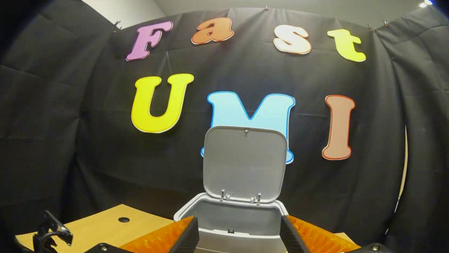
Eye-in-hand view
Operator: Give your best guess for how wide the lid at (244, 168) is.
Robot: I'd put it at 19.4 cm.
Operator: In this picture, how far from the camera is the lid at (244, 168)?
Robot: Approximately 40.3 cm.
